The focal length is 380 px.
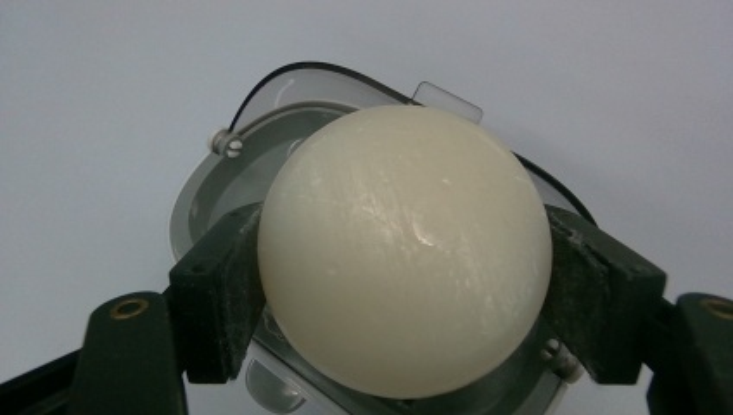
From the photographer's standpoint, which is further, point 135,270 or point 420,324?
point 135,270

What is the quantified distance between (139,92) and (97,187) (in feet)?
0.18

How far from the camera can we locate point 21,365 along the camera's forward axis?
160mm

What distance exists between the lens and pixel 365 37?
194 mm

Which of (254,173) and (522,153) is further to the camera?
(522,153)

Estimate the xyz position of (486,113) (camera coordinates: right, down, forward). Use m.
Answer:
(0.057, -0.044, 0.174)

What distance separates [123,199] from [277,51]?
107 millimetres

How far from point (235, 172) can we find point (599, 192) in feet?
0.48

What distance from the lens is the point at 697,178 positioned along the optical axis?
15.5 cm

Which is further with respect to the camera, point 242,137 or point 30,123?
point 30,123

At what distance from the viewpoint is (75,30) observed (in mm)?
218

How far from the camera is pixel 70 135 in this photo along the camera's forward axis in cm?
19.5

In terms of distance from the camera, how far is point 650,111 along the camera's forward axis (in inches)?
6.55

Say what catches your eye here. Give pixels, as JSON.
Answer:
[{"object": "cream-white ball", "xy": [403, 251]}]

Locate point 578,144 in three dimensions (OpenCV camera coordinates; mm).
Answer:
(94, -28, 165)

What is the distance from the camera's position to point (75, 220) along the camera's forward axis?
180 millimetres

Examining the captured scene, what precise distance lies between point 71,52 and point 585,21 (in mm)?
278

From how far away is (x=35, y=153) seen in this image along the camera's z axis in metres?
0.19
